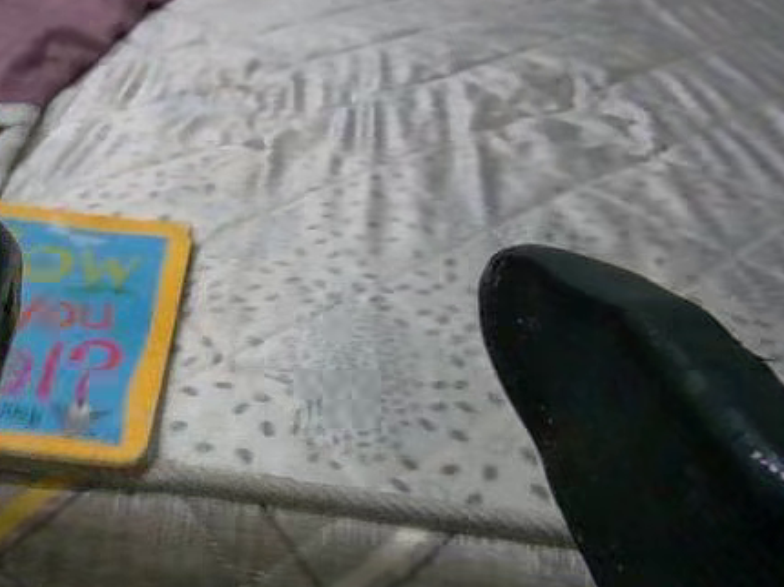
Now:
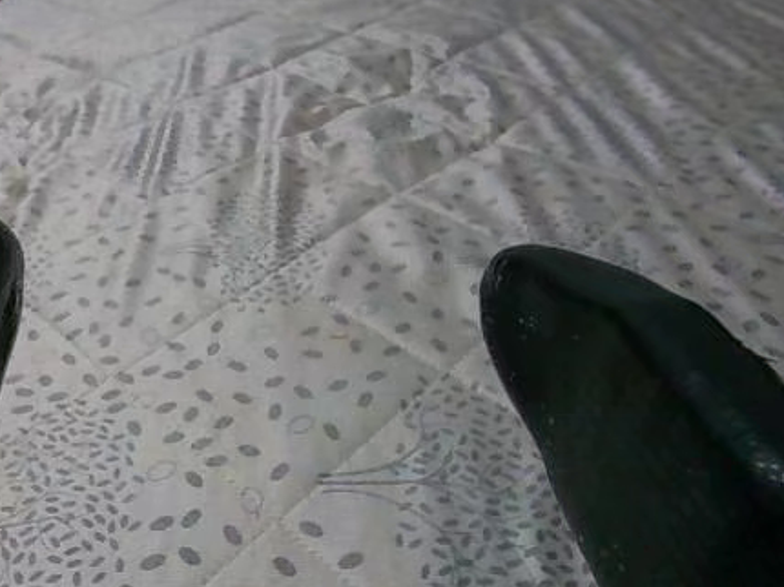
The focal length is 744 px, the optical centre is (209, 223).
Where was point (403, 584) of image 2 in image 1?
hidden
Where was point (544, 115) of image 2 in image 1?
[700, 141]
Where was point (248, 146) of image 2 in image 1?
[444, 135]
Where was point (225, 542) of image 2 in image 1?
[489, 402]
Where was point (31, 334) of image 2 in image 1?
[299, 251]
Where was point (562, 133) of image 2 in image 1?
[718, 156]
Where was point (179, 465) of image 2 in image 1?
[443, 350]
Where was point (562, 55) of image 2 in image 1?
[709, 94]
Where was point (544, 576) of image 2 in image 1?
hidden
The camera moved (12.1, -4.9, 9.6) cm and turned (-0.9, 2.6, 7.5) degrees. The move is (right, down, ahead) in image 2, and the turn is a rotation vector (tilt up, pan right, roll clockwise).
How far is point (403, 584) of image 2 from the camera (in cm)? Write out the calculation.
In image 1: hidden, so can't triangulate
Depth: about 24.0 cm
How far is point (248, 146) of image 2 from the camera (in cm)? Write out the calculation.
In image 1: (444, 135)
Lens distortion: small
Corrected for the turn = (444, 135) rotated by (0.9, -2.6, -7.5) degrees = (394, 97)
Parallax in x = 394 - 248 = 146 px
Pixels from centre = 394 - 209 = 185 px
Depth = (focal length * move right - pixels from centre * move ahead) / parallax = (744 * 12.1 - 185 * 9.6) / 146 = (9002.4 - 1776) / 146 = 7226.4 / 146 = 49.5 cm
